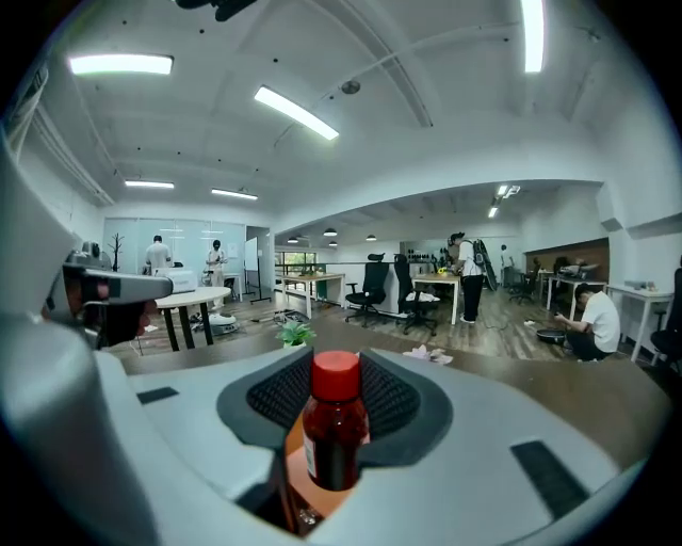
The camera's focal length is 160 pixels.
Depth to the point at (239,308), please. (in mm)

Approximately 3387 millimetres

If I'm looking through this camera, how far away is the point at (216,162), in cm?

Approximately 312.0 centimetres

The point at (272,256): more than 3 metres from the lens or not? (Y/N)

Y

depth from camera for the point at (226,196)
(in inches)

Approximately 172.7 inches

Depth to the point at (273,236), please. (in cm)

Approximately 555.9 centimetres

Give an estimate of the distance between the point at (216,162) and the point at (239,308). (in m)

Approximately 3.808 metres

